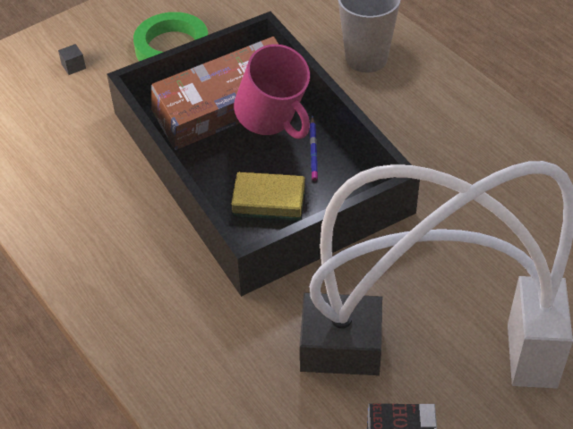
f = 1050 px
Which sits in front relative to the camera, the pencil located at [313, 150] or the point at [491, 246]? the point at [491, 246]
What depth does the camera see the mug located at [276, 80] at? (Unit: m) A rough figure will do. 1.4m
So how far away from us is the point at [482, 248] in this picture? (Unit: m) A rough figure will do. 1.3m
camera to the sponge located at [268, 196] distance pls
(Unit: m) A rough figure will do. 1.4m
